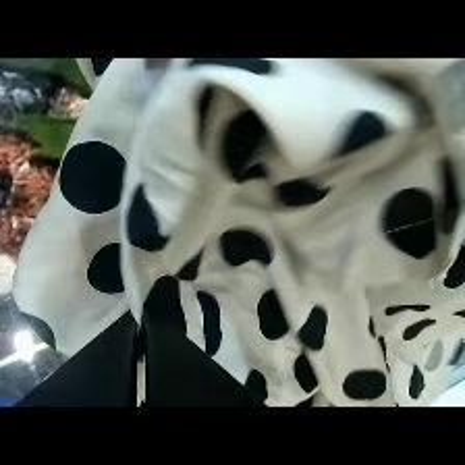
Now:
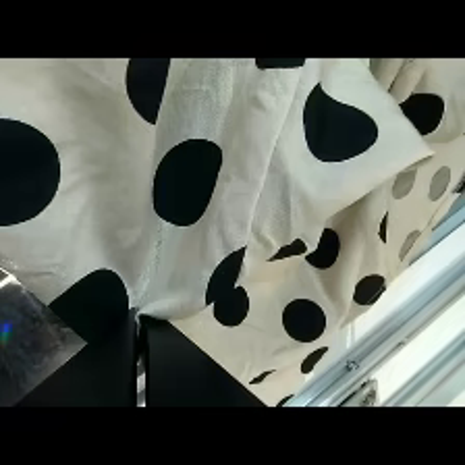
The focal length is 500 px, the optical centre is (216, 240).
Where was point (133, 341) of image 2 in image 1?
on the gripper
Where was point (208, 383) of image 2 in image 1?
on the gripper
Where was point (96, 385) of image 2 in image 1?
on the gripper
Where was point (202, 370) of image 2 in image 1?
on the gripper
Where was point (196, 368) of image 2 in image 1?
on the gripper
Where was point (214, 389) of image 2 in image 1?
on the gripper
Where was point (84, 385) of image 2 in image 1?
on the gripper
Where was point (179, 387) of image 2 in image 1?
on the gripper
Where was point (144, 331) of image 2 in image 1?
on the gripper
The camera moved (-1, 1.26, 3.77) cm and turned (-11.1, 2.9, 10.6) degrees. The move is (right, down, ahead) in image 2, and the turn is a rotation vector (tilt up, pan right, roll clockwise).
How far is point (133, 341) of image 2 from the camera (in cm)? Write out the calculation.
Same point in image 1: it moves with the camera, so can't triangulate
Estimated depth ~ 13.6 cm
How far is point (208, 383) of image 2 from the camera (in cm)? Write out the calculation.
Same point in image 1: it moves with the camera, so can't triangulate
Estimated depth ~ 10.8 cm
